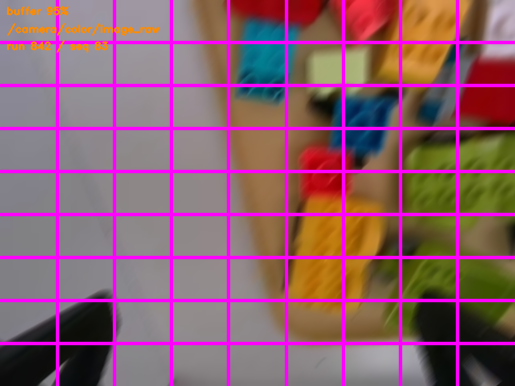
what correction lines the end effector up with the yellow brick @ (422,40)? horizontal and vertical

Right: 87 millimetres; up: 74 millimetres

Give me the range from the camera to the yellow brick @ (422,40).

173 millimetres

